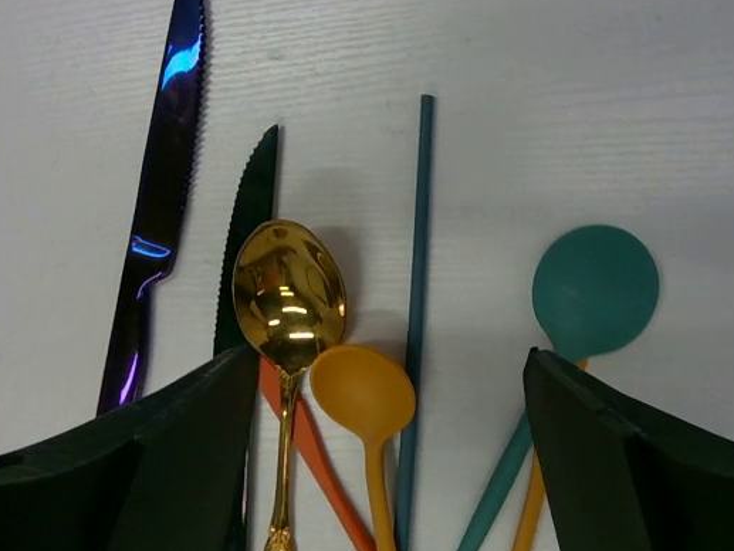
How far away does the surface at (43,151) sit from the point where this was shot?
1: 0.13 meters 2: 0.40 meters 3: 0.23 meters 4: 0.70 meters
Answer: 3
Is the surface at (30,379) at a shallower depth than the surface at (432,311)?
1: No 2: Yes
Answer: 1
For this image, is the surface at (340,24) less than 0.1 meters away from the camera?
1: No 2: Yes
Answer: 1
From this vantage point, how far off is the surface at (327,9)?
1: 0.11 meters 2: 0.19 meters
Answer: 2
